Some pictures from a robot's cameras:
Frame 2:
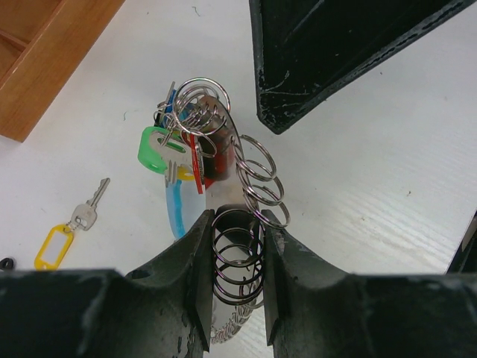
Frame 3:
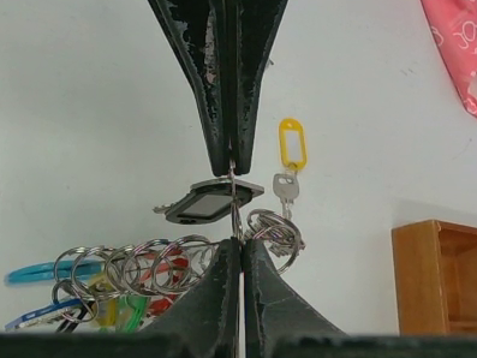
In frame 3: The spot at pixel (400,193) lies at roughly 46 cm from the camera.
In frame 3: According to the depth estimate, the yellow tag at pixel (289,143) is 41 cm from the camera.
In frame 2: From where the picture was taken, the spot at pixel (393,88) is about 24 cm away.
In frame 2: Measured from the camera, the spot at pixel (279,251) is 9 cm away.
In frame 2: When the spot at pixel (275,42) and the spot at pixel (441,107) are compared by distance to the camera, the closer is the spot at pixel (275,42).
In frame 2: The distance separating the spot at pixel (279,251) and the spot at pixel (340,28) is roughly 7 cm.
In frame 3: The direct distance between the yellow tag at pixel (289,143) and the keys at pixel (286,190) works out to 4 cm.
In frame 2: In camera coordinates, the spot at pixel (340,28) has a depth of 8 cm.
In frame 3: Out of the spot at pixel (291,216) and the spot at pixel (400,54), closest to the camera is the spot at pixel (291,216).
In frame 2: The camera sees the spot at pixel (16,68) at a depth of 27 cm.
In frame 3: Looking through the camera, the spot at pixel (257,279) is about 11 cm away.
